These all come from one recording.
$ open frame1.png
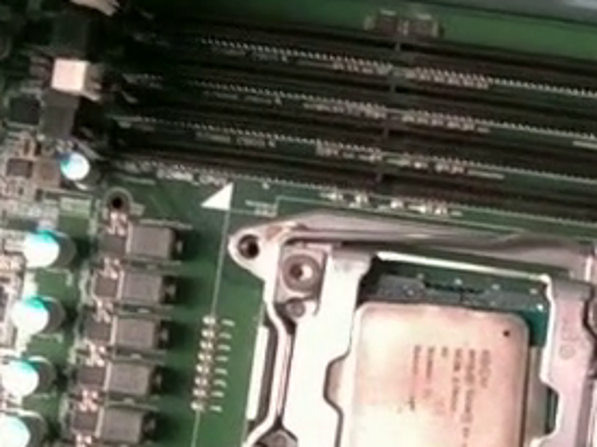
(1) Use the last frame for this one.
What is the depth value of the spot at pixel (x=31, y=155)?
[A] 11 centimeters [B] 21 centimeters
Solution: B
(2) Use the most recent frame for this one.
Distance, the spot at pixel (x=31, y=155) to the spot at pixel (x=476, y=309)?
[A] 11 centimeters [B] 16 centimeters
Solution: A
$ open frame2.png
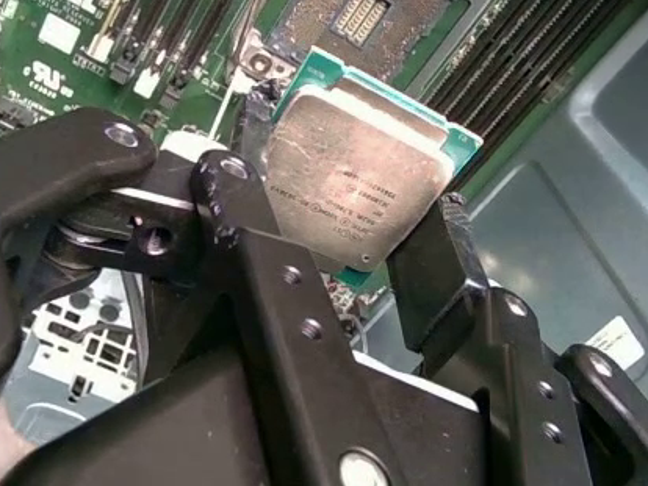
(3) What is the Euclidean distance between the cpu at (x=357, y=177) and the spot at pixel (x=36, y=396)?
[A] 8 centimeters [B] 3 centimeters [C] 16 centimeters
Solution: C
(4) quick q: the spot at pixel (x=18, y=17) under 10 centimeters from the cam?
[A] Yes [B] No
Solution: B
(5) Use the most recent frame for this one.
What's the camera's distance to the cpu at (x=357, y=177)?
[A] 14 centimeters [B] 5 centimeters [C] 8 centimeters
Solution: A
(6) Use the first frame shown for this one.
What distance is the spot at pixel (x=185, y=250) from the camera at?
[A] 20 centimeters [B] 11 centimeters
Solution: A
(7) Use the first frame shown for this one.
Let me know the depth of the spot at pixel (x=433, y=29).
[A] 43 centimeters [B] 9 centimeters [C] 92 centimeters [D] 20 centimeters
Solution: D
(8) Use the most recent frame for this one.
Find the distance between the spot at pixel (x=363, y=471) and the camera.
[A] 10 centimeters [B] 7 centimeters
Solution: B
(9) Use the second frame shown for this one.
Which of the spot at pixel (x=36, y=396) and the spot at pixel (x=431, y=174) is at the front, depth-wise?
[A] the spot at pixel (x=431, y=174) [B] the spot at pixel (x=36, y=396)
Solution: A
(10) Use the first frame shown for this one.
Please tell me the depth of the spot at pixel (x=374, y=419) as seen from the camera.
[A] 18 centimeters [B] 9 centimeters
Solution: A
